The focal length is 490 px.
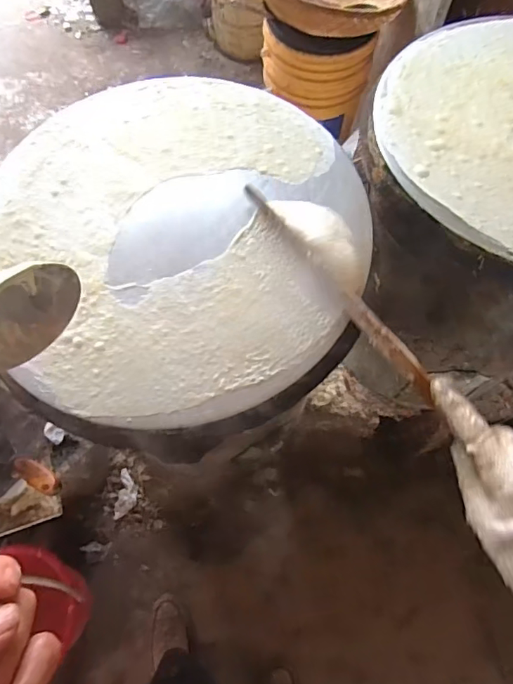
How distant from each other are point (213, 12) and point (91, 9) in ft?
1.72

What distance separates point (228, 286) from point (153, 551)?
36.57 inches

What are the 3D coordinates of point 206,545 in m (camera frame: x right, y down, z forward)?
(-0.121, 0.488, 1.182)

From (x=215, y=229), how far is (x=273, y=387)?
0.16m

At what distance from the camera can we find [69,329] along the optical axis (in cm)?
43.9

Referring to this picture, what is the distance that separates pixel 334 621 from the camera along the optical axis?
1082mm

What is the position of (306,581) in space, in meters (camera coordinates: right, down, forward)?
(0.113, 0.548, 1.131)

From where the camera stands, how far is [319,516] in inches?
46.61

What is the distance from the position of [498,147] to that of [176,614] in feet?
3.48

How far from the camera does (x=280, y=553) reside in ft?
3.82

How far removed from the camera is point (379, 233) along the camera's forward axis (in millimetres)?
599

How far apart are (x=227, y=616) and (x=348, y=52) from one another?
1385 millimetres

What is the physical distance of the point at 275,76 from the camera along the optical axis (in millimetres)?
1280

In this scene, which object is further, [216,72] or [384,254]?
[216,72]

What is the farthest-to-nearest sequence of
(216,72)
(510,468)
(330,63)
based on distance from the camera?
(216,72) > (330,63) > (510,468)

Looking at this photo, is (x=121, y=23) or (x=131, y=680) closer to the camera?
(x=131, y=680)

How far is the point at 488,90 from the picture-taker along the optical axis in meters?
0.56

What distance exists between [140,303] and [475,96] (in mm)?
442

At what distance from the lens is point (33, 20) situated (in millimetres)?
1795

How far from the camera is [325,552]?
115.5 cm

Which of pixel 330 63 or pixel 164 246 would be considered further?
pixel 330 63

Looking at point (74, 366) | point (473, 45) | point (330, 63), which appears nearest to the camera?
point (74, 366)

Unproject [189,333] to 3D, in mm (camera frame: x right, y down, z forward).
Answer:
(-61, -8, 438)
